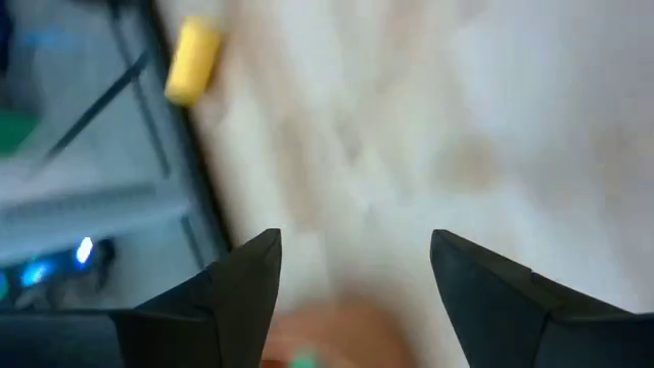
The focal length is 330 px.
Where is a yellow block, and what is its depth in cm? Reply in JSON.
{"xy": [192, 61], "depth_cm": 26.8}
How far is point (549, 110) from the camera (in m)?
0.17
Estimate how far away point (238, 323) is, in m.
0.07
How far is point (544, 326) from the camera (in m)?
0.06
